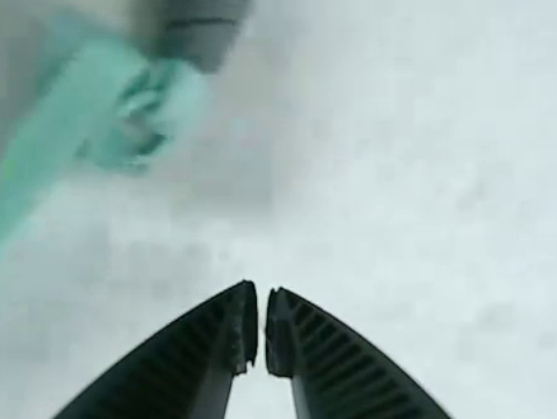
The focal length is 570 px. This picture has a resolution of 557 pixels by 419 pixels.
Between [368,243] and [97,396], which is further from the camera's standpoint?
[368,243]

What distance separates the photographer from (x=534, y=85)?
0.517 ft

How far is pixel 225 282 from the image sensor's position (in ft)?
0.527

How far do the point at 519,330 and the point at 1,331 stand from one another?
0.486ft

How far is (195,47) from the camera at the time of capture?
0.126 m

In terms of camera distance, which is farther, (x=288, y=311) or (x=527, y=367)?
(x=527, y=367)

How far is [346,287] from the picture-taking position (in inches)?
6.52

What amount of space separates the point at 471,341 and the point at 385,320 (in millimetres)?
27

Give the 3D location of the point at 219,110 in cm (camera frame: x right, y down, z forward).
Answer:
(-1.5, -2.5, 14.7)

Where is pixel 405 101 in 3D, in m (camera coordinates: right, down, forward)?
(0.034, -0.029, 0.153)

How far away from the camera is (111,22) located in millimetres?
132

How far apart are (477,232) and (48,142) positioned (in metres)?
0.115

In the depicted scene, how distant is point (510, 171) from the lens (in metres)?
0.162

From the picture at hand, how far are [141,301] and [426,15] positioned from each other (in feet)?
0.354

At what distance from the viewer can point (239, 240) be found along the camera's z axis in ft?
0.517

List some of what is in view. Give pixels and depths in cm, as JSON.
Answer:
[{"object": "teal pouch", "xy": [18, 189], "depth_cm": 11.6}]

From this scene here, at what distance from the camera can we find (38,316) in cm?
15.7
